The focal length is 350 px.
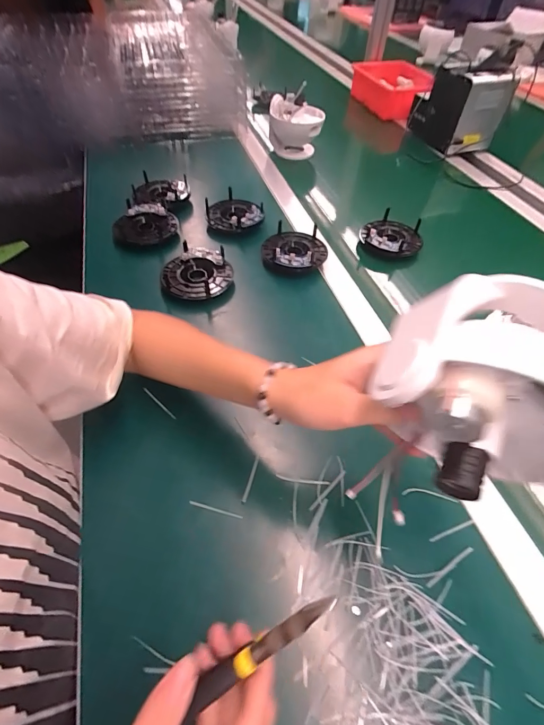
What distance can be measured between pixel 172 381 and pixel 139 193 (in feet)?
1.57

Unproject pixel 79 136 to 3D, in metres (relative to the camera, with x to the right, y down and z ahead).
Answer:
(-0.429, -0.503, 0.786)

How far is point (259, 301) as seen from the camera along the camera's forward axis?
568 millimetres

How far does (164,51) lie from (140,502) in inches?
39.64

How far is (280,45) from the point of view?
5.161ft

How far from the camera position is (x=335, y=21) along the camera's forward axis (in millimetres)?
1898

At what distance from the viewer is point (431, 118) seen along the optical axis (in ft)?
2.79

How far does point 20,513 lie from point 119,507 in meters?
0.12

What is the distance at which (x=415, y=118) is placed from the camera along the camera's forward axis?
0.90 m

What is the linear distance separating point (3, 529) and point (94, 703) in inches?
6.03

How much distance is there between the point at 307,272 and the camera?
524 mm

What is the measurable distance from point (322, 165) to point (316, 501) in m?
0.98

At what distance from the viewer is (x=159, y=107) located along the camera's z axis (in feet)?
2.53

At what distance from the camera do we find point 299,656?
265 mm

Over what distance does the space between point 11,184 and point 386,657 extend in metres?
1.04

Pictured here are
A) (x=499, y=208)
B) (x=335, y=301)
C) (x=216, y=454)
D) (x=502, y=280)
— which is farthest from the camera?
(x=499, y=208)

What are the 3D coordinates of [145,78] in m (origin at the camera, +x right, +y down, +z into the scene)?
(-0.267, -0.597, 0.742)

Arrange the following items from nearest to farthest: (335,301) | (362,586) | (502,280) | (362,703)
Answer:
(502,280), (362,703), (362,586), (335,301)

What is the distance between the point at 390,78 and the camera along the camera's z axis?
3.547 ft

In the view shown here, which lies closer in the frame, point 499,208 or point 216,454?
point 216,454

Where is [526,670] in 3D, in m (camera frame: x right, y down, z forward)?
(0.191, 0.231, 0.265)

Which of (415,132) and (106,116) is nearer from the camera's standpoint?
(106,116)

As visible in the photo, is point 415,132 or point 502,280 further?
point 415,132
